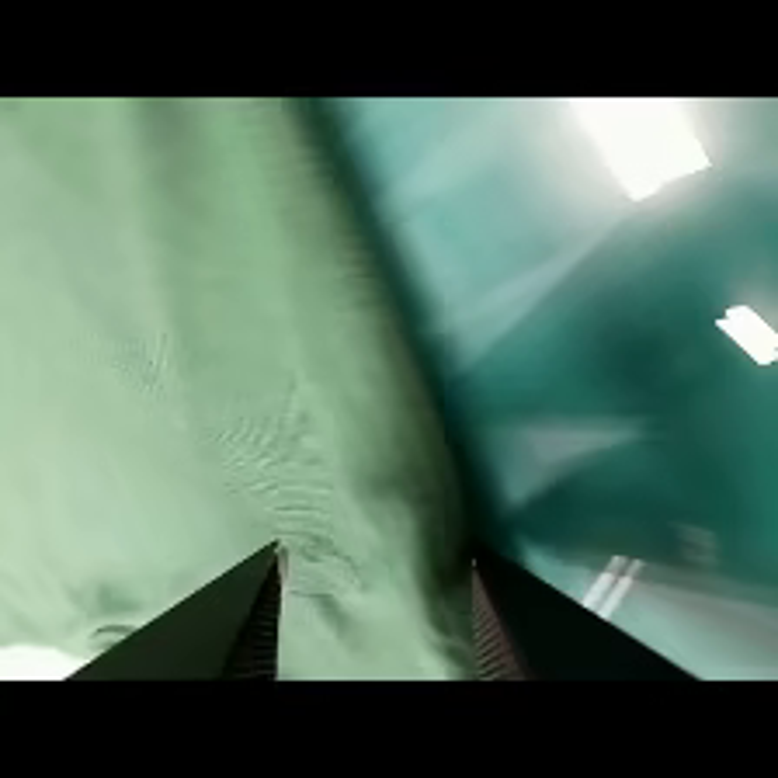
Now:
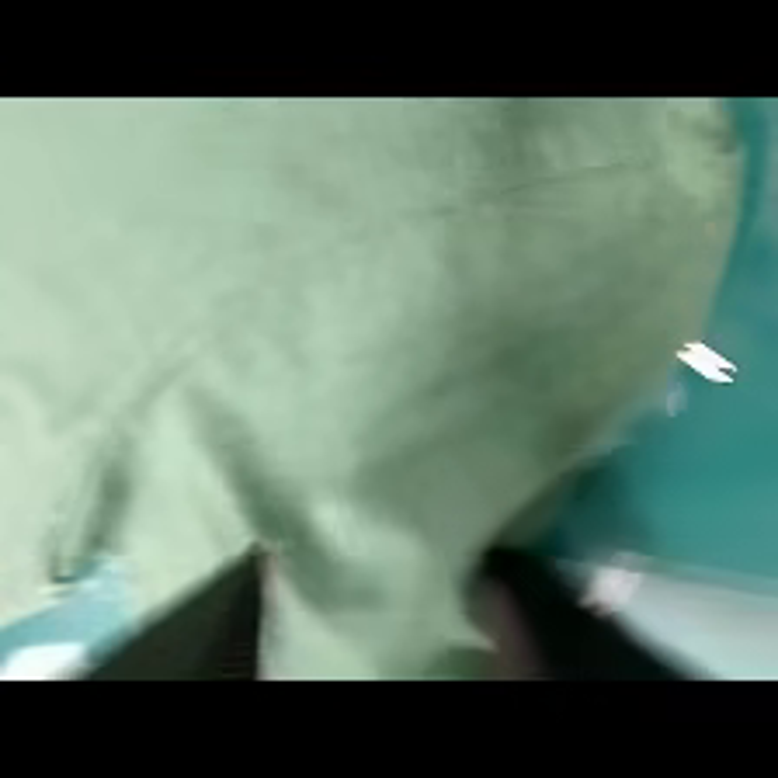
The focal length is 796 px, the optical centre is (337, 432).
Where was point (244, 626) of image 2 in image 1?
on the gripper
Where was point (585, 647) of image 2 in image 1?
on the gripper
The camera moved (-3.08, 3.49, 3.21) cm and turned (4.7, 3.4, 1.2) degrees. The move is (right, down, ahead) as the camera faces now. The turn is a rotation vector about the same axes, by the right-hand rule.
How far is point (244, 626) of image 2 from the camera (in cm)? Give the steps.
In image 1: it moves with the camera, so can't triangulate
Estimated depth ≈ 16.8 cm
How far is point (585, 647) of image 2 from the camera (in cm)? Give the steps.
In image 1: it moves with the camera, so can't triangulate
Estimated depth ≈ 13.5 cm
